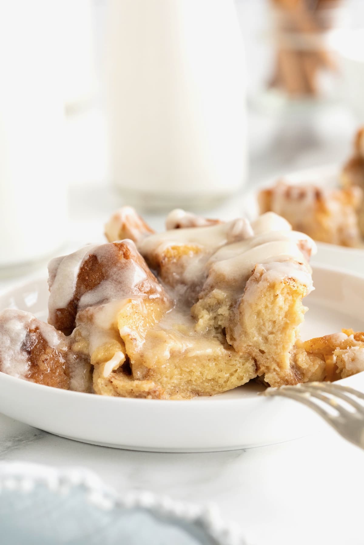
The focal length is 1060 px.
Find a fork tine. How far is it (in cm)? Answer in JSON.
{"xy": [301, 399], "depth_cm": 35.9}
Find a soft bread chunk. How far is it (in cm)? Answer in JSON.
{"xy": [96, 280], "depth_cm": 41.9}
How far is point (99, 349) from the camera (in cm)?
39.9
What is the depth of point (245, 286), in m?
0.41
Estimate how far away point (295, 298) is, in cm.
40.5
